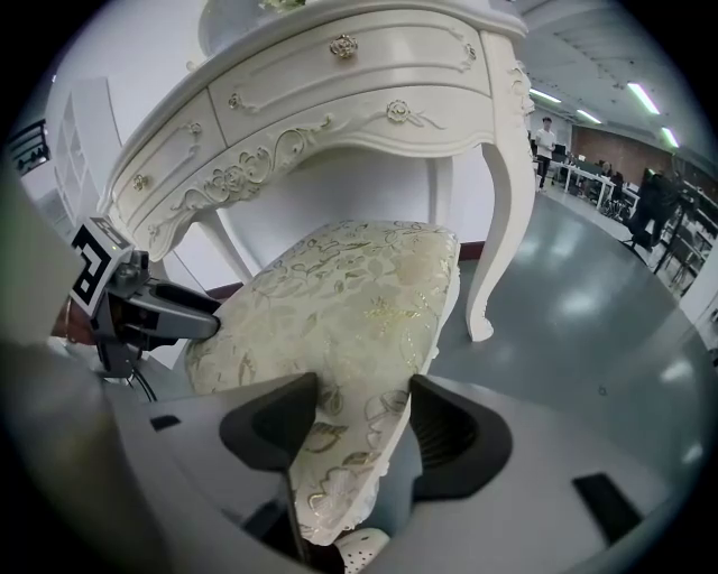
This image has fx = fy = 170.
[INFO] closer: the spot at pixel (x=478, y=371) or the spot at pixel (x=479, y=209): spot at pixel (x=478, y=371)
[INFO] nearer item, the spot at pixel (x=493, y=334) vs the spot at pixel (x=392, y=404): spot at pixel (x=392, y=404)
[INFO] distance from the spot at pixel (x=479, y=209) to the spot at pixel (x=478, y=371) (centimeters): 63.3
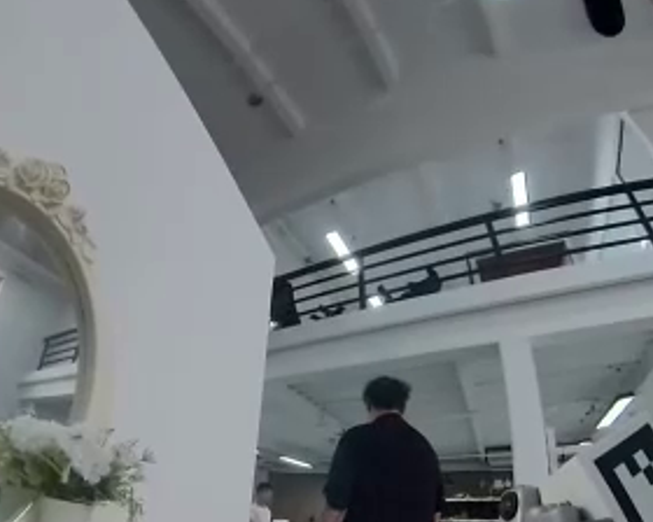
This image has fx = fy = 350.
[INFO] closer: the spot at pixel (x=427, y=94) or the spot at pixel (x=437, y=320): spot at pixel (x=437, y=320)
[INFO] nearer item, the spot at pixel (x=229, y=371) vs the spot at pixel (x=476, y=217): spot at pixel (x=229, y=371)
[INFO] distance from the spot at pixel (x=509, y=294) to the spot at pixel (x=427, y=94) (centimeters): 292.4
